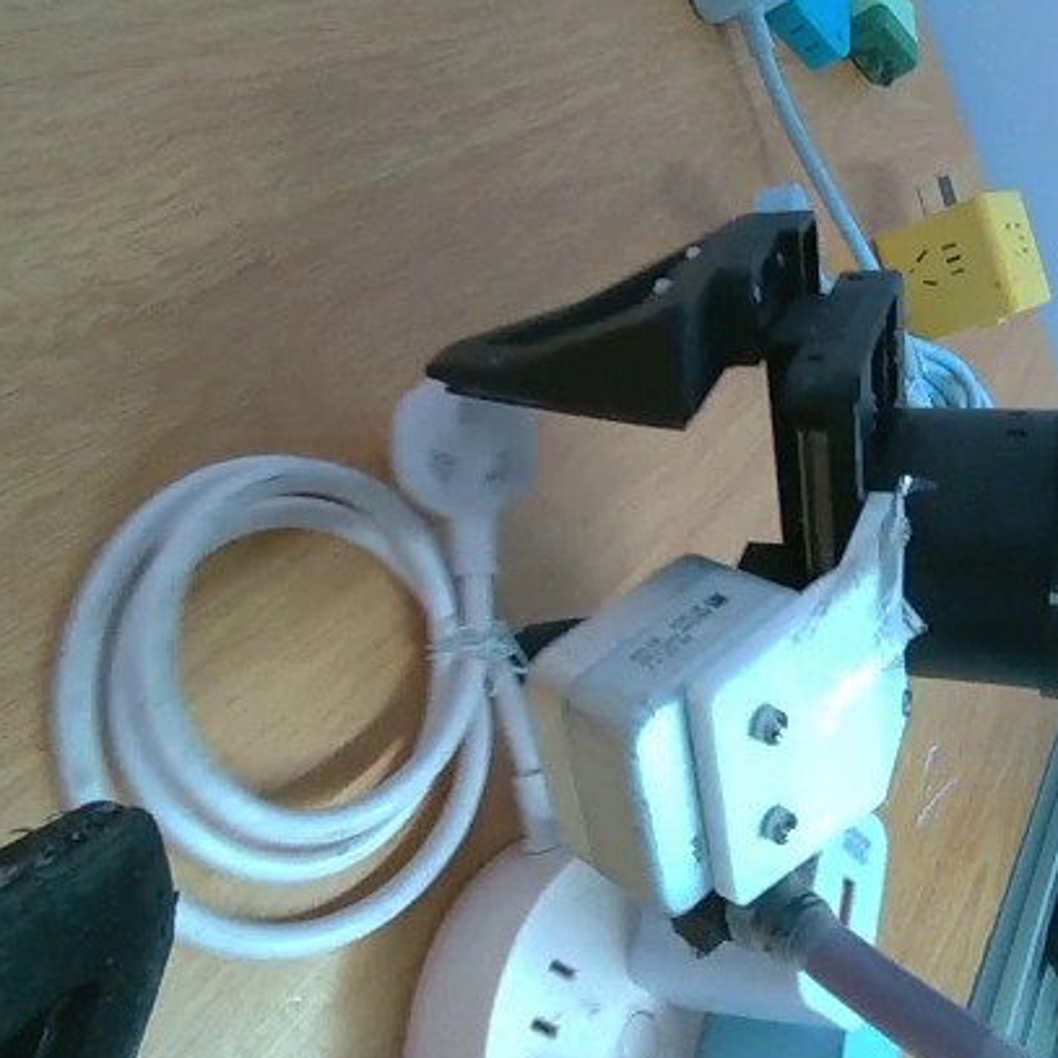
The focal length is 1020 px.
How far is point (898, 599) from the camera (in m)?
0.171
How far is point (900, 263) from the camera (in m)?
0.502
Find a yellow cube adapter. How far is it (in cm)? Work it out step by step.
Location: (968, 263)
Endpoints: (943, 211), (990, 324)
Size in the image = √((990 - 943)² + (324 - 211)²) = 122 px
Actual size ≈ 5.8 cm
Distance = focal length · actual size / size in the image = 1020 · 5.8 / 122 = 48.5 cm
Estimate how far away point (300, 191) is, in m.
0.258
